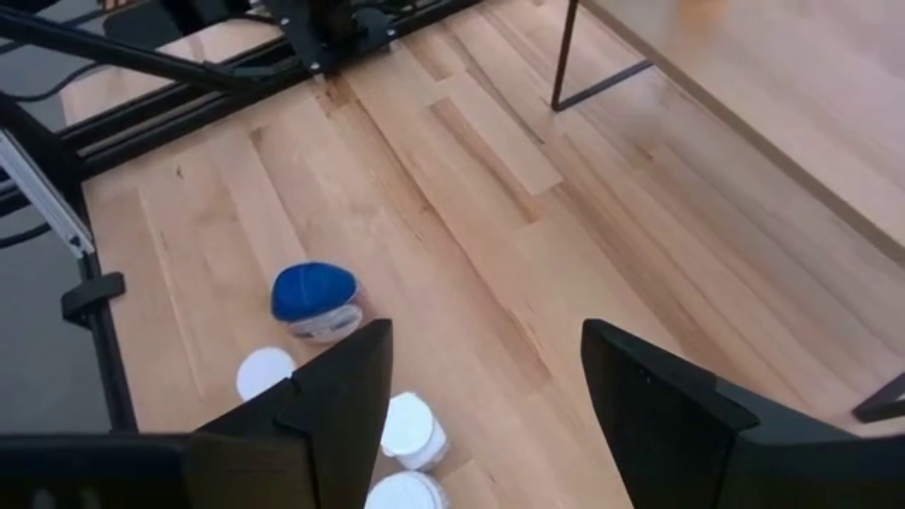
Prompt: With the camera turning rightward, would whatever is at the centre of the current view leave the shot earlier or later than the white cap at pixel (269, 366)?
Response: Later.

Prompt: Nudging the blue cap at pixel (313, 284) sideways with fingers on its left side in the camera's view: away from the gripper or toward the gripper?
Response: Toward the gripper.

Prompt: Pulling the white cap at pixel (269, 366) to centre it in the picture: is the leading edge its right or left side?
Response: Right.

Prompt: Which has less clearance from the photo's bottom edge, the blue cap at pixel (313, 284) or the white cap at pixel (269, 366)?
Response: The white cap.

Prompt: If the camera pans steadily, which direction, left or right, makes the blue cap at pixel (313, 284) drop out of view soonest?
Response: Right.

